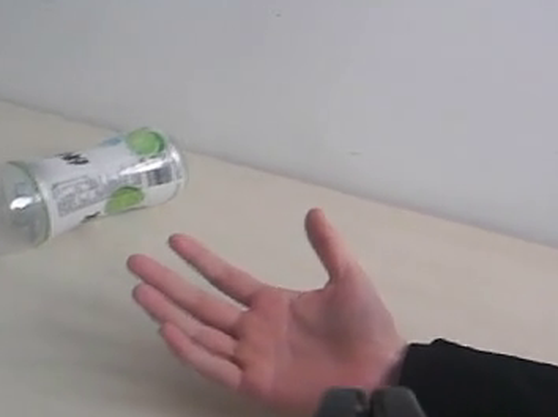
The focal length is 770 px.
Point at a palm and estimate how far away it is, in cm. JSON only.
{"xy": [282, 345], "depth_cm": 47.3}
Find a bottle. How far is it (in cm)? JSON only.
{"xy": [13, 205], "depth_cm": 61.2}
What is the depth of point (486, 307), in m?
0.69
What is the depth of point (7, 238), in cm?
65.1
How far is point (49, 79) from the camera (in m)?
0.84
